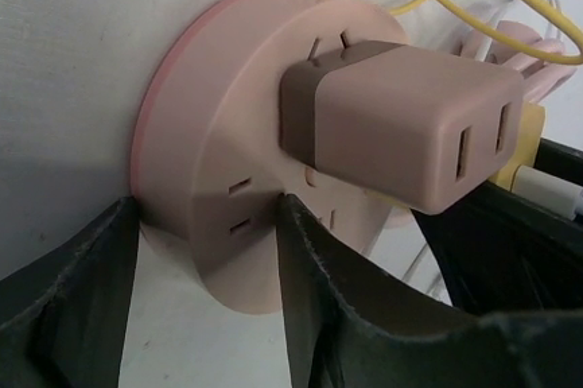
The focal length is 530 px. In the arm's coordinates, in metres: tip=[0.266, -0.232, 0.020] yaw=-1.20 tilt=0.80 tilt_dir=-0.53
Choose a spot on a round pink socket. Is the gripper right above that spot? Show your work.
Round pink socket: at (210, 169)
Going straight down, the gripper lands at: (207, 202)
Error right in the image ≈ -0.008 m
Error up in the image ≈ 0.018 m
Image right, in the arm's axes = (cos(yaw), sin(yaw)) = (cos(-1.20), sin(-1.20)) = (0.362, -0.932)
Image up, in the arm's axes = (-sin(yaw), cos(yaw)) = (0.932, 0.362)
Move = error right · image right + error up · image up = -0.008 · (0.362, -0.932) + 0.018 · (0.932, 0.362) = (0.014, 0.014) m
Target = tip + move = (0.266, -0.232) + (0.014, 0.014) = (0.280, -0.218) m
Length of the move = √(0.014² + 0.014²) = 0.01980 m
Lined up (within 0.02 m)? 0.01980 < 0.02, so yes
